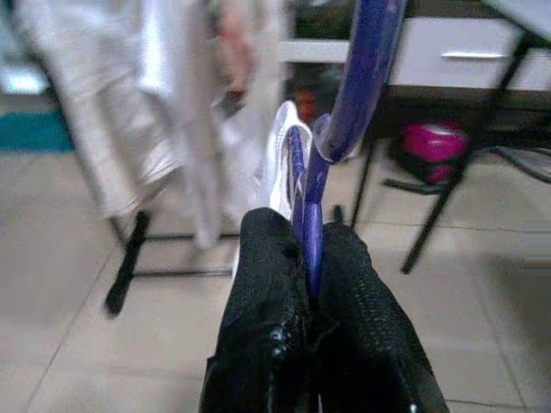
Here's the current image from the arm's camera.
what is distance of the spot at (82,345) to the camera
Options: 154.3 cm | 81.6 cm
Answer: 81.6 cm
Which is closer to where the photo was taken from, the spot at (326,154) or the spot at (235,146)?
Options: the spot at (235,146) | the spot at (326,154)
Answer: the spot at (326,154)
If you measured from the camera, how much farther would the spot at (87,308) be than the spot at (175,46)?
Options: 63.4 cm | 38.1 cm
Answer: 38.1 cm
